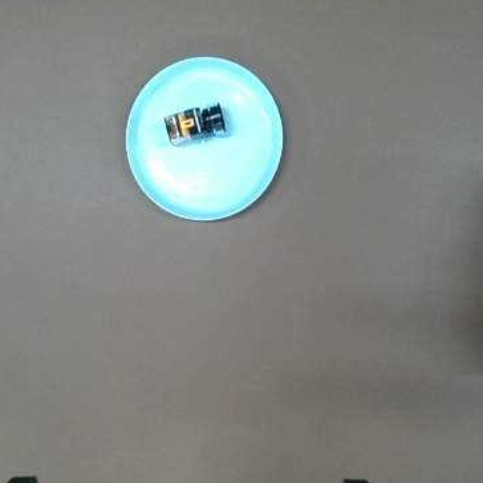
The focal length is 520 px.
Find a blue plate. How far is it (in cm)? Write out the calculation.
Position in the image: (206, 181)
Edge pixels: (204, 57), (204, 219)
Apparent size = 219 - 57 = 162 px
Physical size ≈ 18.4 cm
Distance = focal length · physical size / apparent size = 520 · 18.4 / 162 = 59.1 cm
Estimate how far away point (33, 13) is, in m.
0.609
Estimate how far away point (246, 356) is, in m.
0.658
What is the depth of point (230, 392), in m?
0.667
